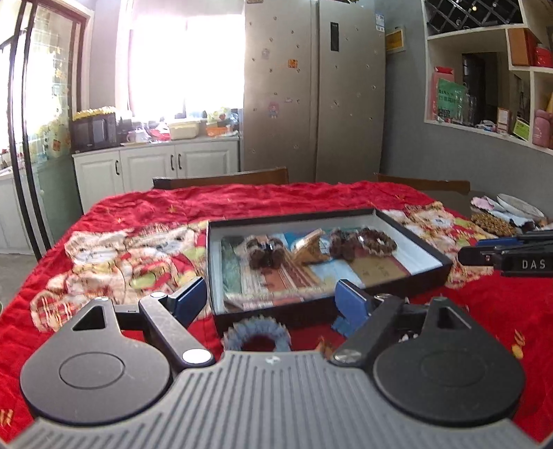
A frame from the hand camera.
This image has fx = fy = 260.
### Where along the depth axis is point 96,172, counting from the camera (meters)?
around 1.635 meters

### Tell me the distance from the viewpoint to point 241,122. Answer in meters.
around 1.411 meters

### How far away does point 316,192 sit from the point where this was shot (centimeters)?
around 66.6 centimeters

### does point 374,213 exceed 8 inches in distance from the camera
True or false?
true

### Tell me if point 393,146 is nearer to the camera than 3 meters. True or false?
true

